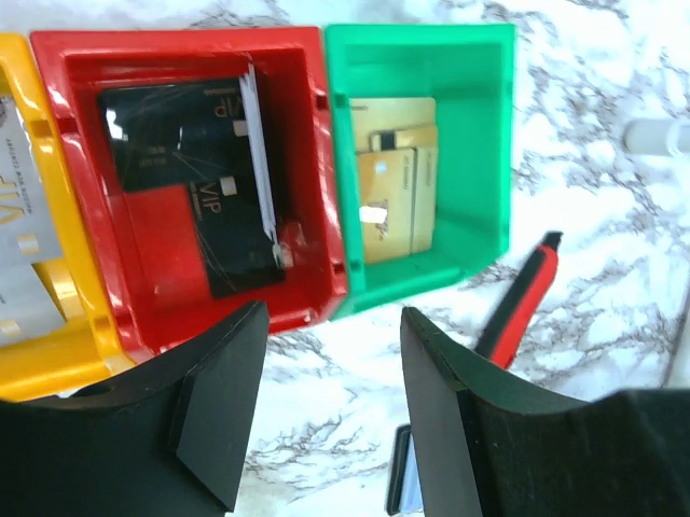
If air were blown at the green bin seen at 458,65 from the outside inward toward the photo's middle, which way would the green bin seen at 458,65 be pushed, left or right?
Left.

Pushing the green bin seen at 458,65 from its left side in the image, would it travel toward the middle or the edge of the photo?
The edge.

